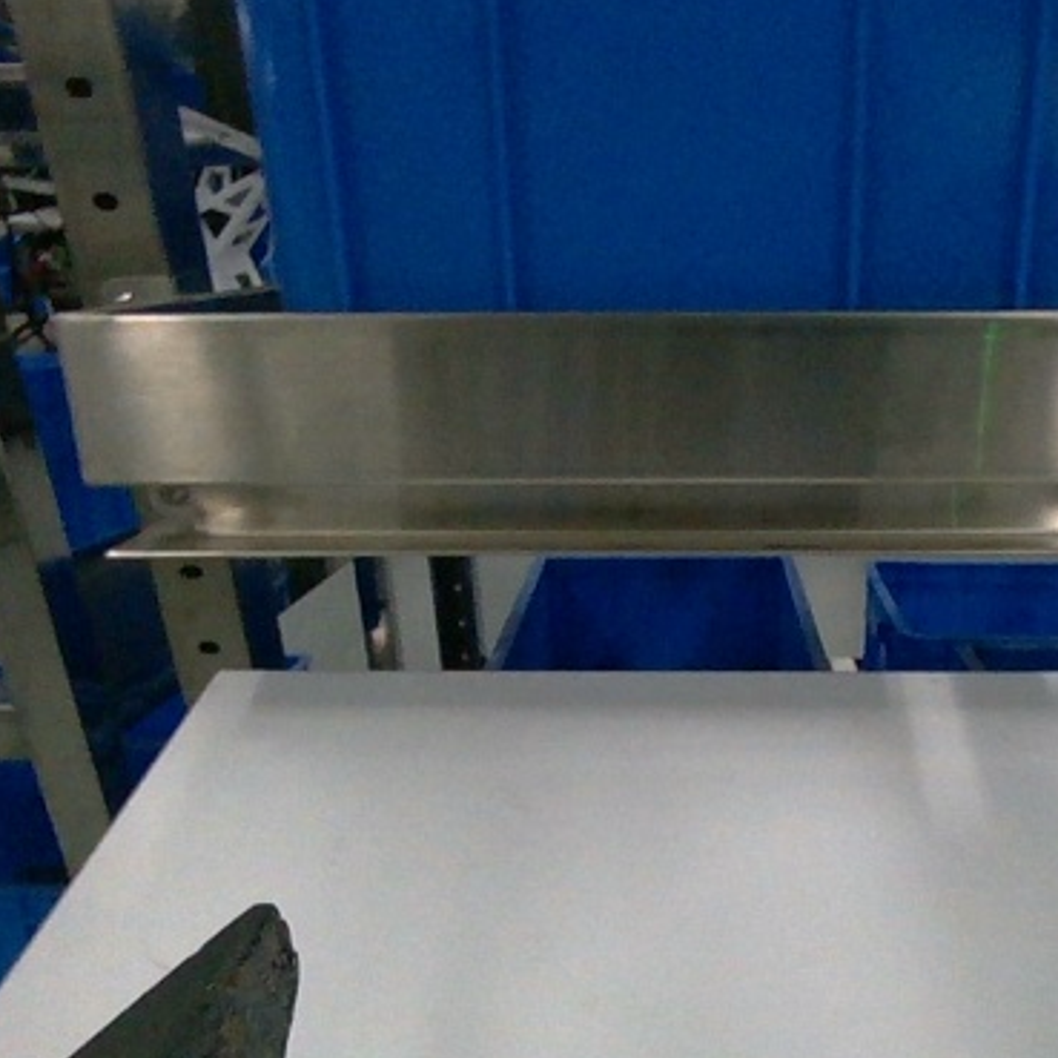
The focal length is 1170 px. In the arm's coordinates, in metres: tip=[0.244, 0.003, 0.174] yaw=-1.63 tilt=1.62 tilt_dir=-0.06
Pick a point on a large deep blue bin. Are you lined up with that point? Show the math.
Large deep blue bin: at (655, 144)
Where the gripper would land if lowered vertically: below the picture
Offset right in the picture: about -0.017 m
Offset up in the picture: about 0.410 m
Picture right, in the arm's axes = (cos(yaw), sin(yaw)) = (cos(-1.63), sin(-1.63)) = (-0.059, -0.998)
Picture up, in the arm's axes = (-sin(yaw), cos(yaw)) = (0.998, -0.059)
Move = offset right * picture right + offset up * picture up = -0.017 * (-0.059, -0.998) + 0.410 * (0.998, -0.059) = (0.410, -0.007) m
New position = tip + move = (0.244, 0.003) + (0.410, -0.007) = (0.654, -0.004) m
Length of the move = sqrt(0.410^2 + (-0.007)^2) = 0.410 m
Lined up (within 0.02 m)? 0.410 >= 0.02, so no
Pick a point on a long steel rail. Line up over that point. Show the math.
Long steel rail: at (827, 425)
Where the gripper would land if lowered vertically: below the picture
Offset right in the picture: about 0.051 m
Offset up in the picture: about 0.385 m
Picture right, in the arm's axes = (cos(yaw), sin(yaw)) = (cos(-1.63), sin(-1.63)) = (-0.059, -0.998)
Picture up, in the arm's axes = (-sin(yaw), cos(yaw)) = (0.998, -0.059)
Move = offset right * picture right + offset up * picture up = 0.051 * (-0.059, -0.998) + 0.385 * (0.998, -0.059) = (0.381, -0.074) m
New position = tip + move = (0.244, 0.003) + (0.381, -0.074) = (0.625, -0.071) m
Length of the move = sqrt(0.381^2 + (-0.074)^2) = 0.388 m
Lined up already (within 0.02 m)? 0.388 >= 0.02, so no
